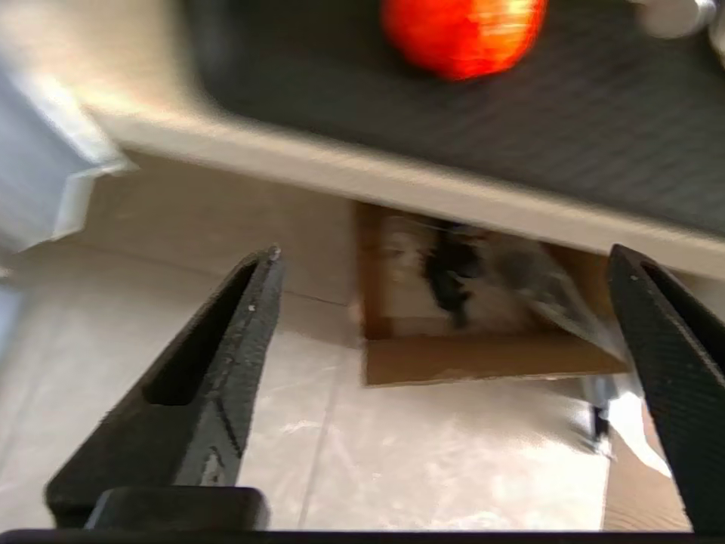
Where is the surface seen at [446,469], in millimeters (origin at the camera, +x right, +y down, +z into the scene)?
(182, 421, 1038)

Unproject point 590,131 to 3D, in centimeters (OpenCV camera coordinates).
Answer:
(14.4, -8.9, 29.8)

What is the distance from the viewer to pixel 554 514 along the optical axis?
1023 mm

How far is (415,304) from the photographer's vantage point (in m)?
1.130

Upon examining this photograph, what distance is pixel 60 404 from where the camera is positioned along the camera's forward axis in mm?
1055

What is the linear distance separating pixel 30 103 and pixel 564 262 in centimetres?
88.1

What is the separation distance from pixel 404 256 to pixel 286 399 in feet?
1.355

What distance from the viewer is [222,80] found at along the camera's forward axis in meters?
0.306

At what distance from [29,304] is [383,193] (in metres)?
1.083

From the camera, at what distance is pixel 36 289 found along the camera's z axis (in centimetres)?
111.9

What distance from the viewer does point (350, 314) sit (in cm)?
111.4

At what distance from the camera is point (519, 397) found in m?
1.086

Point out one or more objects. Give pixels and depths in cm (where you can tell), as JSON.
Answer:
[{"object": "cardboard box", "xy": [479, 354]}, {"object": "tray", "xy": [602, 143], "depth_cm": 29.6}]

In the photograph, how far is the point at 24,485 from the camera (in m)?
1.011

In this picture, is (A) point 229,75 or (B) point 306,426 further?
(B) point 306,426

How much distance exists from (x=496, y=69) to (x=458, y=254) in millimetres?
877

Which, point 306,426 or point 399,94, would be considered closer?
point 399,94
